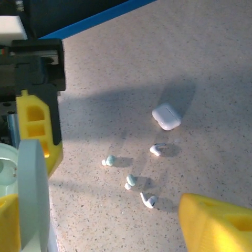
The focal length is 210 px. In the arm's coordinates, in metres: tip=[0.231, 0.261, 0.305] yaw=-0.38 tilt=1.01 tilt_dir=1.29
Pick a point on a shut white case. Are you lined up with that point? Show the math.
Shut white case: pixel (166, 116)
Spot straight below the gripper: (132, 239)
Offset right in the picture: about 0.090 m
Offset up in the picture: about 0.220 m
Picture right, in the arm's axes = (cos(yaw), sin(yaw)) = (cos(-0.38), sin(-0.38)) = (0.929, -0.371)
Picture up, in the arm's axes = (-sin(yaw), cos(yaw)) = (0.371, 0.929)
Move = offset right * picture right + offset up * picture up = 0.090 * (0.929, -0.371) + 0.220 * (0.371, 0.929) = (0.165, 0.171) m
Goal = tip + move = (0.231, 0.261) + (0.165, 0.171) = (0.396, 0.432) m
Distance to move = sqrt(0.165^2 + 0.171^2) = 0.238 m
Lined up (within 0.02 m)? 0.238 >= 0.02, so no
